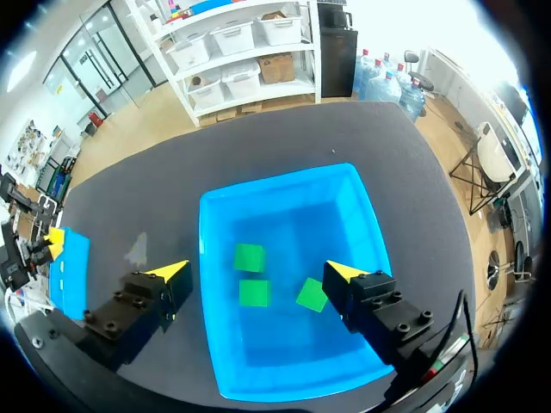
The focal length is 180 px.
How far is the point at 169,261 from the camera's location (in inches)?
9.49

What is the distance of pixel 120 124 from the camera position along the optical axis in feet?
7.04

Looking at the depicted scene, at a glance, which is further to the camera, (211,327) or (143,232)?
(143,232)

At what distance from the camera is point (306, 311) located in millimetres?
178

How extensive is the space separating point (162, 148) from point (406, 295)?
0.53 metres

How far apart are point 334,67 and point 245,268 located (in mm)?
1580

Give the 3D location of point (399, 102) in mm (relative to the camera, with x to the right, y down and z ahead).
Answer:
(950, -692, 875)

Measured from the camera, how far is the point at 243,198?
0.634 ft

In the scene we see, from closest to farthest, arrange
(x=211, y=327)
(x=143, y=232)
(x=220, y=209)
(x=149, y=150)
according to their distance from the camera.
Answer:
(x=211, y=327) < (x=220, y=209) < (x=143, y=232) < (x=149, y=150)

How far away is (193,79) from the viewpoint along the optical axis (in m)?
1.07

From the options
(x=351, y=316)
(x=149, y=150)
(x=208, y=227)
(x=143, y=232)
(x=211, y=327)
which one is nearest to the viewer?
(x=351, y=316)

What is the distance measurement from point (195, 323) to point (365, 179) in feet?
1.04

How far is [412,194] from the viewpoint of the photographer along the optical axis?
0.690 feet

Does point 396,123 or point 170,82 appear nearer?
point 396,123

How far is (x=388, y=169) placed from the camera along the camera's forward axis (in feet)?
0.77

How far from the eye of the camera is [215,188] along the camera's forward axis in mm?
280

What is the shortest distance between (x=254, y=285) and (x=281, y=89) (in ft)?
4.89

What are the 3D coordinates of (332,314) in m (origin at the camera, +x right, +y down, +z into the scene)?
(0.078, 0.131, 0.170)

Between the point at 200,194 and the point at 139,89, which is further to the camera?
the point at 139,89

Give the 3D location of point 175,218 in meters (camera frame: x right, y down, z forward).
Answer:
(-0.146, 0.029, 0.271)

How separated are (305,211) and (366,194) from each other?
0.09 meters

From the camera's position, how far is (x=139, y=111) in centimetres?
212.5

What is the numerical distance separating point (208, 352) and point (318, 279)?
0.591 ft
